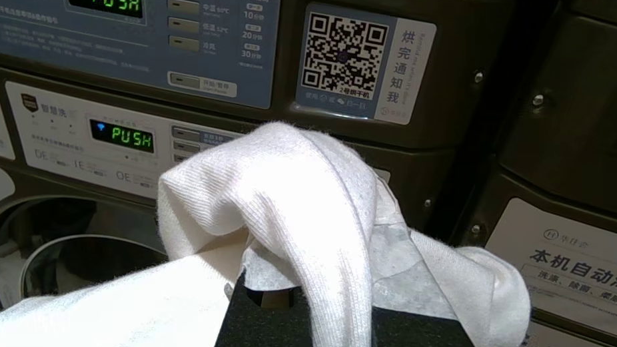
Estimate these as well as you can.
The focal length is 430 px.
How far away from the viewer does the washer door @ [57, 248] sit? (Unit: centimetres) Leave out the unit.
57.5
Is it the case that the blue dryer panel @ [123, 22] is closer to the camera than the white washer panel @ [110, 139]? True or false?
True
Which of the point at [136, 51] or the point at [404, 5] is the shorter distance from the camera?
point at [404, 5]
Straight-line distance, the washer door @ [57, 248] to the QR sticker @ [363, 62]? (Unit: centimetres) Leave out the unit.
48.9
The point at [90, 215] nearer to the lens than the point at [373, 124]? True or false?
False
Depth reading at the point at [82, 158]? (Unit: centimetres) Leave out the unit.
45.4
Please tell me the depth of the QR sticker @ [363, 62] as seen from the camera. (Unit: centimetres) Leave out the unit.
34.9
